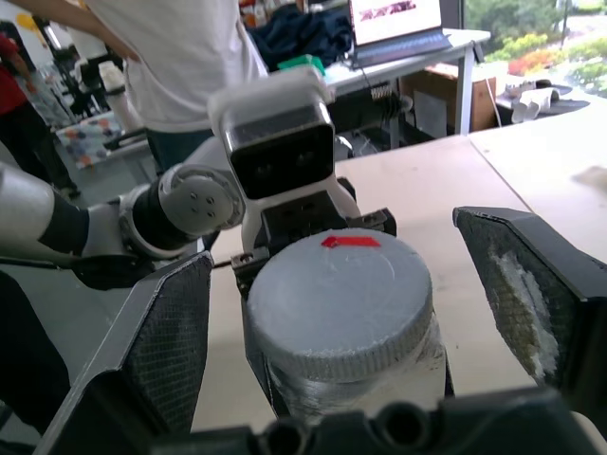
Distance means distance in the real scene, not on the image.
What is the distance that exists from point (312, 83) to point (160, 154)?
938 mm

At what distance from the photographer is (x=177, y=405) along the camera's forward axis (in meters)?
0.07

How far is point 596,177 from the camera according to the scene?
449mm

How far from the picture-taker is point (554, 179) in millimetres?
467

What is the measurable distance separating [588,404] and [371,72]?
1.11 m

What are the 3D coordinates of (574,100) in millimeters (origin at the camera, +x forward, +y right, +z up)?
(1060, 792, 364)

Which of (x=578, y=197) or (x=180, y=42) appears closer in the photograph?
(x=578, y=197)

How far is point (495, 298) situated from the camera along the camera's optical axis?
0.08 m

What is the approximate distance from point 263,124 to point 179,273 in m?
0.07

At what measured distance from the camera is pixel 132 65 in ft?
3.19

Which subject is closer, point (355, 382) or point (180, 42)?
point (355, 382)

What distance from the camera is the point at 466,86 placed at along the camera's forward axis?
1113mm

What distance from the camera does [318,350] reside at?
0.07m

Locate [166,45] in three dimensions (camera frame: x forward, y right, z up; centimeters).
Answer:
(95.2, -33.9, 46.5)

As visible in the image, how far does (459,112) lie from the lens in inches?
45.84

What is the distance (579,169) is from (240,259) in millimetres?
501

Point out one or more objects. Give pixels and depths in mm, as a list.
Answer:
- lid [337, 303]: 83 mm

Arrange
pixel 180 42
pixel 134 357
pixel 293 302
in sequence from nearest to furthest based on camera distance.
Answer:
pixel 134 357, pixel 293 302, pixel 180 42
